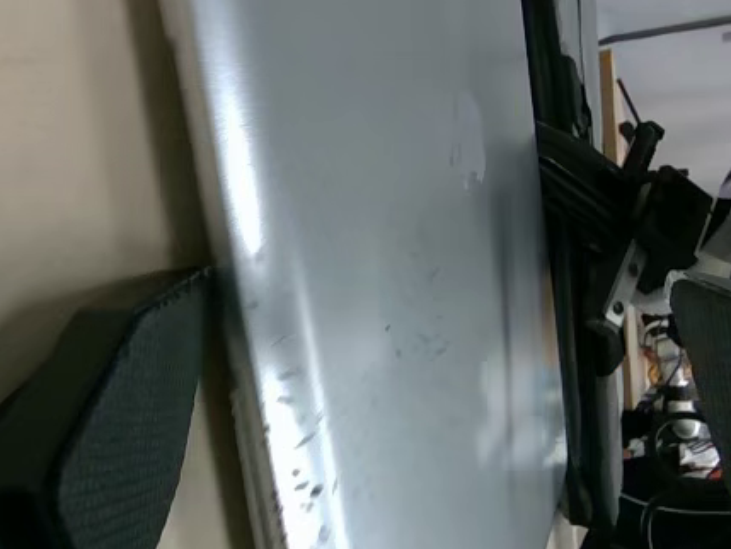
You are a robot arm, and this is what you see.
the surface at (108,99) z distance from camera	3 in
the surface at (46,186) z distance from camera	3 in
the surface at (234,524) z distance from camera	4 in
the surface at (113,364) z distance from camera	3 in
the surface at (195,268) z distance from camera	4 in
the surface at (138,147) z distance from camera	3 in
